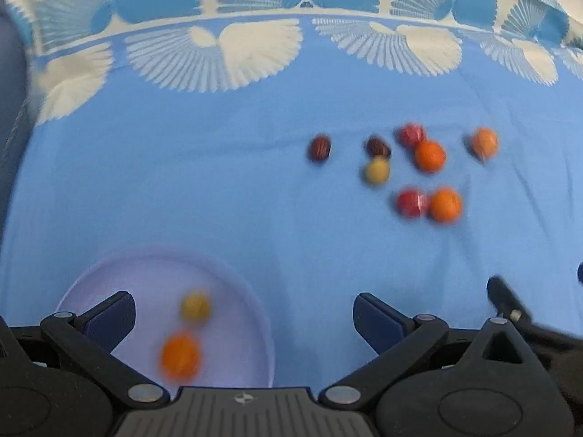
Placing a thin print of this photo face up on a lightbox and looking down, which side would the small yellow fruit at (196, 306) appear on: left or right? left
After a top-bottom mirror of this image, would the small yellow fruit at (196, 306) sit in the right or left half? left
